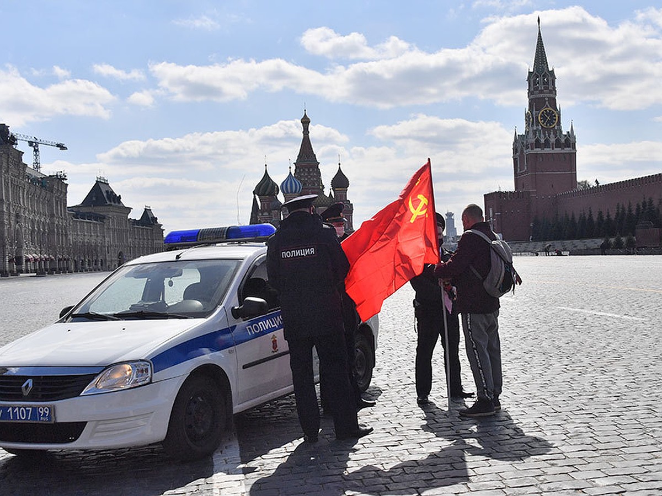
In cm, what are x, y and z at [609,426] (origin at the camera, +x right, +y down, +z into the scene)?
(200, 129, 606)

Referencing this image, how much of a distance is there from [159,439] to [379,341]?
7191mm

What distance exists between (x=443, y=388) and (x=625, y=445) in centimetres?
270

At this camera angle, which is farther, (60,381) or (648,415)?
(648,415)

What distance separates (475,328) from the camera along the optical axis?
691cm

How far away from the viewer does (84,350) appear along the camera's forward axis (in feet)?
18.2

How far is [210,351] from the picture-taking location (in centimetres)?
586

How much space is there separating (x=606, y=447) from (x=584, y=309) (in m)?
10.9

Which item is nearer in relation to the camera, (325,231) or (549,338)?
(325,231)

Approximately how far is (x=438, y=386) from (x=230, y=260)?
2.59 m

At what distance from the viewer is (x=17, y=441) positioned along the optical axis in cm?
535

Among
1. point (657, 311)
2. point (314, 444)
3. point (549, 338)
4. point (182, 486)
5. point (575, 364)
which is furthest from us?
point (657, 311)

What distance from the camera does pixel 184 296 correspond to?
6699 millimetres

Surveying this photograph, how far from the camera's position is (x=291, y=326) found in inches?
242

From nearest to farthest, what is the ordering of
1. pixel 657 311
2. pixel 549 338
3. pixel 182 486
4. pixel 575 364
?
pixel 182 486, pixel 575 364, pixel 549 338, pixel 657 311

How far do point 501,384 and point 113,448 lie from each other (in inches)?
128

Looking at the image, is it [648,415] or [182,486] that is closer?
[182,486]

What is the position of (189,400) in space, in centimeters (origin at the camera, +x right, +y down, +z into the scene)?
(-95, 103, 565)

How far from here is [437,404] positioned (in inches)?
288

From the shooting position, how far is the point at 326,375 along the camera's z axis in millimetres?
6277

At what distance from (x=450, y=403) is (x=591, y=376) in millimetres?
1796

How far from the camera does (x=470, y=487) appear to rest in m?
4.78

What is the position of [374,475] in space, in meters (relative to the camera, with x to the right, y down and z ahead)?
(0.26, 1.39, 5.15)
